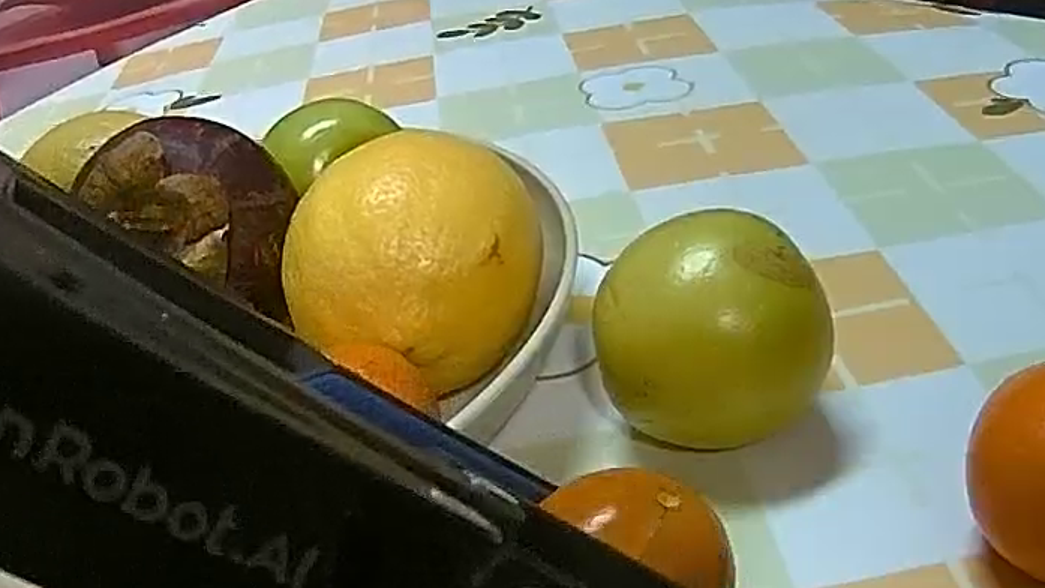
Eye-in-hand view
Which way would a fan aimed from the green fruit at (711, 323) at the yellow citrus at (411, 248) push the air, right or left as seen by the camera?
Left
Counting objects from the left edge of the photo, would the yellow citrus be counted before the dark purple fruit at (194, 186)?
No
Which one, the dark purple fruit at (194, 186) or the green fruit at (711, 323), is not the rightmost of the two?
The dark purple fruit
